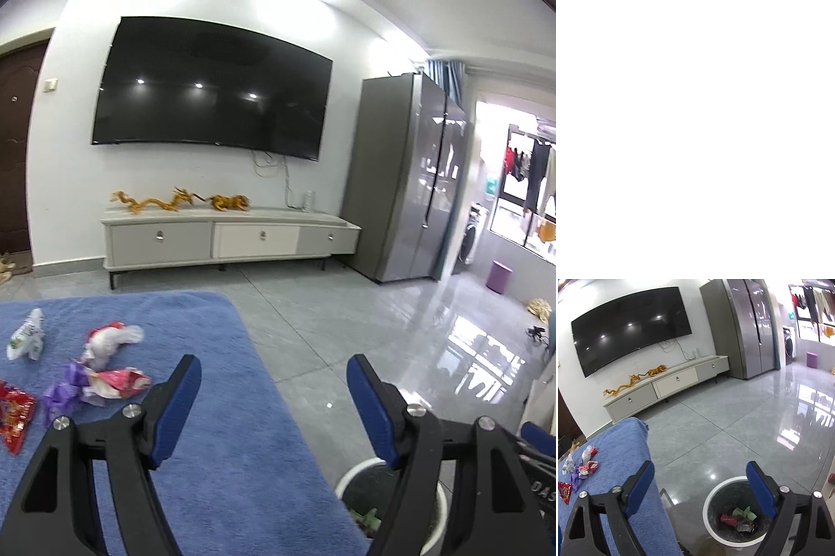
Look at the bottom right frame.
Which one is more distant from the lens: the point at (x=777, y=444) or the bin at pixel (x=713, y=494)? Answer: the point at (x=777, y=444)
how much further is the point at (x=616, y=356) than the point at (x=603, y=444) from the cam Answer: 87cm
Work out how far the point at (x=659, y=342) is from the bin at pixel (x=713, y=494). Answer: 182cm
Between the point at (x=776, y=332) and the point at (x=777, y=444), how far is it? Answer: 214cm
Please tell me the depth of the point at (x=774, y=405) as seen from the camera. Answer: 115cm
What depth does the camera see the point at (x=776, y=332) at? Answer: 165cm
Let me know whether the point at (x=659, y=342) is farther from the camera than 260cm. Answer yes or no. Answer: no
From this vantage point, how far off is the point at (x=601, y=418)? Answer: 147cm
